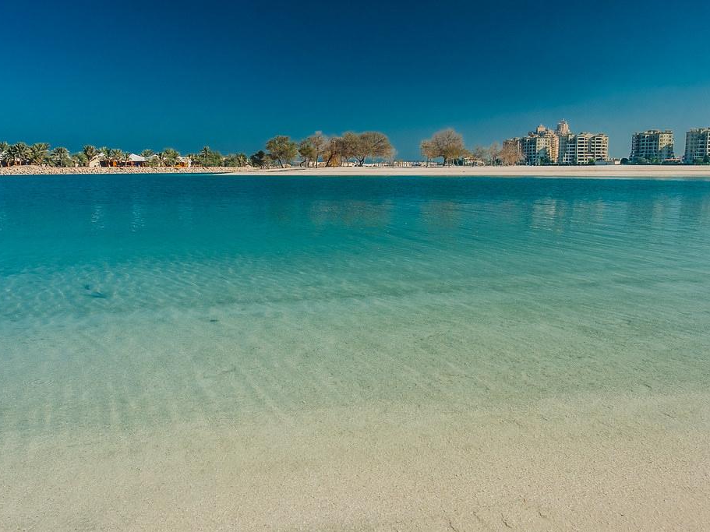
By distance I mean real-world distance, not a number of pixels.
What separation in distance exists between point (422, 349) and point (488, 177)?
64878 mm

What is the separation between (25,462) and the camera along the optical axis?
130 inches

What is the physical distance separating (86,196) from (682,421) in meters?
41.5

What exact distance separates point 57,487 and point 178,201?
30.6 metres

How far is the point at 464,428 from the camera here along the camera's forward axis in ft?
11.9

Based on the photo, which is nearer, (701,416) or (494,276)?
(701,416)

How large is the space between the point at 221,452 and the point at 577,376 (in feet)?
10.5

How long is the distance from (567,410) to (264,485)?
2.41 meters

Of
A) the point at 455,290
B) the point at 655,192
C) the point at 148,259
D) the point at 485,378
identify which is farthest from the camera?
the point at 655,192

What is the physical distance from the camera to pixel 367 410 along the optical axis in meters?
3.95

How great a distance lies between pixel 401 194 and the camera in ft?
115

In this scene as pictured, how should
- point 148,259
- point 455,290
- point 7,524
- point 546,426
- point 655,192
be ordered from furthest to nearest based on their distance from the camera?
point 655,192
point 148,259
point 455,290
point 546,426
point 7,524

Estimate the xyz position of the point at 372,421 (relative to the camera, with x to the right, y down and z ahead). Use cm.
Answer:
(14, 120, 377)

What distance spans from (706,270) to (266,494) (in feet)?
30.9

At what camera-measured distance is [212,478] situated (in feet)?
10.1

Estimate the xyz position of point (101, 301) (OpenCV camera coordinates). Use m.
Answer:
(-3.95, 0.55, 7.56)

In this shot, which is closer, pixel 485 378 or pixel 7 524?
pixel 7 524

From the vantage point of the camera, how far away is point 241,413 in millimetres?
3918

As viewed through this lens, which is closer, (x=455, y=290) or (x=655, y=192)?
(x=455, y=290)

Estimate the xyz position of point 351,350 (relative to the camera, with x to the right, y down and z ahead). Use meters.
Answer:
(-0.03, 0.91, 5.28)

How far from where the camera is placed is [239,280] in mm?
8898

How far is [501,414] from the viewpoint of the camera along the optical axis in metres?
3.82

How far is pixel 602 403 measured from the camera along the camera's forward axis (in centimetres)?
396
